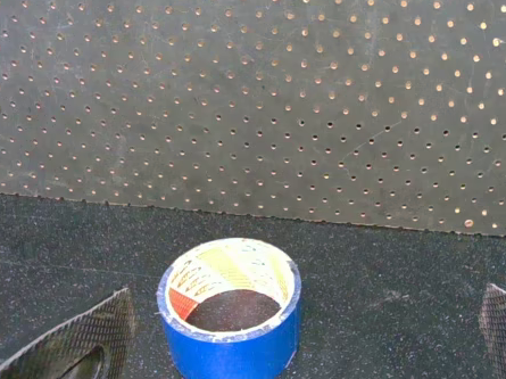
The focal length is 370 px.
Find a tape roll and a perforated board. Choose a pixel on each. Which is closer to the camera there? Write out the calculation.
Tape roll: at (233, 272), depth ≈ 28.1 cm
Perforated board: at (436, 99), depth ≈ 31.4 cm
Comparison: 28.1 < 31.4
Closer to the camera: tape roll
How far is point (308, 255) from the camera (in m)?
0.338
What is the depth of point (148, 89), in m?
0.339
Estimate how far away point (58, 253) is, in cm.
33.1
